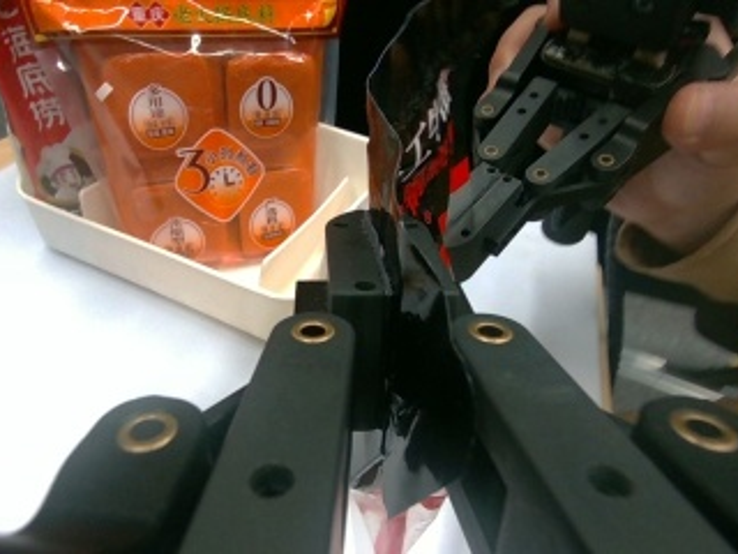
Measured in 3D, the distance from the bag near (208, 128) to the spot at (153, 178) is 4.6 cm.
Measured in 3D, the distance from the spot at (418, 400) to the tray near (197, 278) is 23.5 cm.
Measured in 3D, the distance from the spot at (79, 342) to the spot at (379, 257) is 26.6 cm.
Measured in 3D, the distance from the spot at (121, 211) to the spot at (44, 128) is 6.8 cm.
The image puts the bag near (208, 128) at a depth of 30.4 cm.
